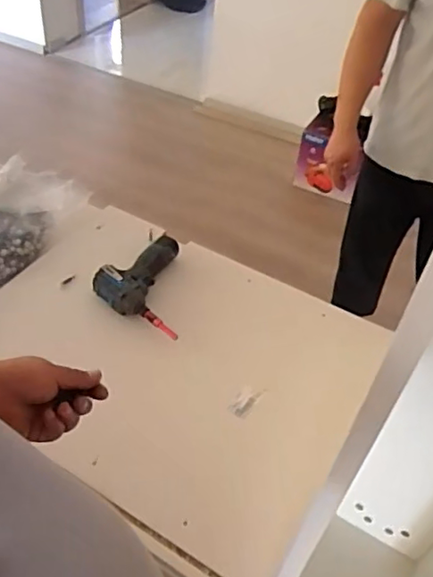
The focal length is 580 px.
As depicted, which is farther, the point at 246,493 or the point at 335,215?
the point at 335,215

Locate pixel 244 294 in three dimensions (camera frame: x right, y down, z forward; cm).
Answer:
(5.5, 1.2, 119.1)

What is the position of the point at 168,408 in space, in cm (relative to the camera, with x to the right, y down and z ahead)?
(-8.1, 20.2, 96.6)

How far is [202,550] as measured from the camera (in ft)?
2.614

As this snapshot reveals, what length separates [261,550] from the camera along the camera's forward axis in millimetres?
793

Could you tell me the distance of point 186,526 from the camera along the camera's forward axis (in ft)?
2.683

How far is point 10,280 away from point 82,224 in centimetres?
22.7

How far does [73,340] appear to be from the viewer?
3.556 ft

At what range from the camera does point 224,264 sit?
1.253 m

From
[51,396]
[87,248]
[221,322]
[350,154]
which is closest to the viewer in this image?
[51,396]

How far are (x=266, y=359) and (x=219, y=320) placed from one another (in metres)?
0.134

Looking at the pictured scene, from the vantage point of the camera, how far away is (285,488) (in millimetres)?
849

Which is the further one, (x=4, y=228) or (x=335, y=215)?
(x=335, y=215)

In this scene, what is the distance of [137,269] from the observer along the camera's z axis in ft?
3.769

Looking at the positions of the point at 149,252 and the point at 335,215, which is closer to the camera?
the point at 149,252

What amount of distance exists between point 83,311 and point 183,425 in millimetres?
345

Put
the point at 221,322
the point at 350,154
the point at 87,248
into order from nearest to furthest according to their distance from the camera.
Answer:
the point at 221,322, the point at 87,248, the point at 350,154

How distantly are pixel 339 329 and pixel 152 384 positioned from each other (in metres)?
0.376

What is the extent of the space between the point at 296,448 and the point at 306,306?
13.53 inches

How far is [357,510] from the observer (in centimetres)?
80.2

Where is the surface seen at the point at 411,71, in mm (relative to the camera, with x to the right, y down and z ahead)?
(457, -512, 1414)

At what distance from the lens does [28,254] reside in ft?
4.029

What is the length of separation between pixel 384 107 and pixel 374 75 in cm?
8.2
